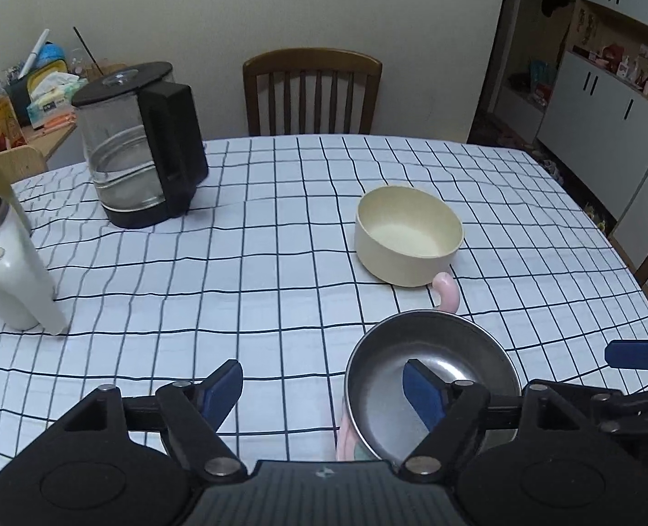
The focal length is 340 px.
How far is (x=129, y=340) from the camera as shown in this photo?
0.28 meters

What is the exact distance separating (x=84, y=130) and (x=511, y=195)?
60.3cm

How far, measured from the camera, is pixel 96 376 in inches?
9.90

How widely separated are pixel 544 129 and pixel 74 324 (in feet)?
9.41

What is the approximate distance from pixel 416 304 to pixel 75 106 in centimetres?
42.1

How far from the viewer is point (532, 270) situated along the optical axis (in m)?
0.38

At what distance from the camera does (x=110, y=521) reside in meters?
0.04

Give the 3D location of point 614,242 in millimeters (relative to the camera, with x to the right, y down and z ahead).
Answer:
(1806, -164, 1557)

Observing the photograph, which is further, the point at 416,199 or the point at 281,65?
the point at 281,65

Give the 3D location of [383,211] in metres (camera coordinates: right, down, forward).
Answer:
(0.068, -0.059, 0.386)

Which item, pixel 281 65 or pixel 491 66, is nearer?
pixel 281 65

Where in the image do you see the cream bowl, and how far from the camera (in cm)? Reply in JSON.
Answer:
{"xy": [410, 240], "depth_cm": 39.7}

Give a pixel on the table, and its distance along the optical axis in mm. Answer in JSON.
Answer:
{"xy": [282, 272], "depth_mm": 350}

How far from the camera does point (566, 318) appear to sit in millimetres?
329

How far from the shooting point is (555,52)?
191.6 cm

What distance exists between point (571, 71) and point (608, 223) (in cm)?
109.8

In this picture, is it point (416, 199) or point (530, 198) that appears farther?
point (530, 198)

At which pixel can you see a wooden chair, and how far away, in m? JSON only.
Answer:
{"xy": [311, 94], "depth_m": 1.092}

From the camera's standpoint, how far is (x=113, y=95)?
0.872ft

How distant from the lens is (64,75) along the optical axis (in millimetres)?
586

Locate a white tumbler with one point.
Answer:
(3, 267)

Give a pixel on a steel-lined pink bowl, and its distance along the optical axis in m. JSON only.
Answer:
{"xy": [384, 383], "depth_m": 0.239}

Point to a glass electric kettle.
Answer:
(140, 149)
